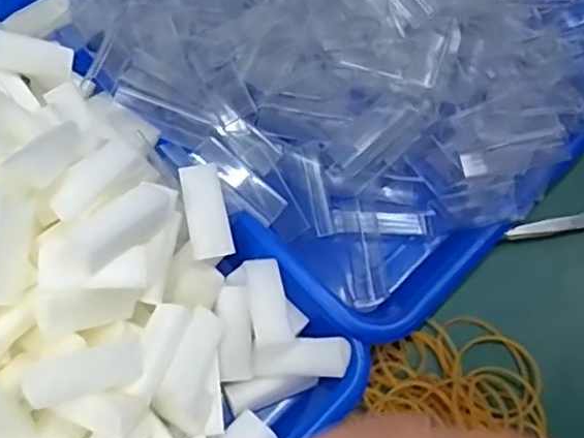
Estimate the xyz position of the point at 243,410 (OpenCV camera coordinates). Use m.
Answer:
(-0.025, 0.091, 0.313)

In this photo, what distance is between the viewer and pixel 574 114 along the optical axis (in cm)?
38.1

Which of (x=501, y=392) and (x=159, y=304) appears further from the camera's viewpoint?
(x=501, y=392)

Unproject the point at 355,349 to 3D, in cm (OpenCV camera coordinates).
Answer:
(2.9, 6.3, 32.2)

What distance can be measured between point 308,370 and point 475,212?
0.143m

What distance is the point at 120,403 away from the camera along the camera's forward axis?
26.1cm

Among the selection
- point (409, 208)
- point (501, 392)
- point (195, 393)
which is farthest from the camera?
point (409, 208)

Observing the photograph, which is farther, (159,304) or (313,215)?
(313,215)

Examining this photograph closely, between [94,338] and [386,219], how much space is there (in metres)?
0.185

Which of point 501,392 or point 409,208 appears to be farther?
point 409,208

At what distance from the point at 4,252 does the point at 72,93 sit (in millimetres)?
115

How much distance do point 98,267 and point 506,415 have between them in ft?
0.716

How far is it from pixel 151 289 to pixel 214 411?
6.2 cm

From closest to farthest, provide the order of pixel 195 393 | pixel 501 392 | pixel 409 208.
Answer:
1. pixel 195 393
2. pixel 501 392
3. pixel 409 208

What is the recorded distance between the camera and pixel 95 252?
0.264m

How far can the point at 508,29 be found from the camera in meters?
0.395

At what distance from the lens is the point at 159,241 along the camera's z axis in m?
0.291

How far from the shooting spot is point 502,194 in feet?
1.211

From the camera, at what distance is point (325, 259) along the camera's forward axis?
363mm

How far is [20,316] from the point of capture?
0.262 meters

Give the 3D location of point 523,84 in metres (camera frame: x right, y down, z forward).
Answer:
(0.134, -0.080, 0.387)

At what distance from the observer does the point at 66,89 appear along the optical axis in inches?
13.08

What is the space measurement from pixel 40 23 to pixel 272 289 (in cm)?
20.2
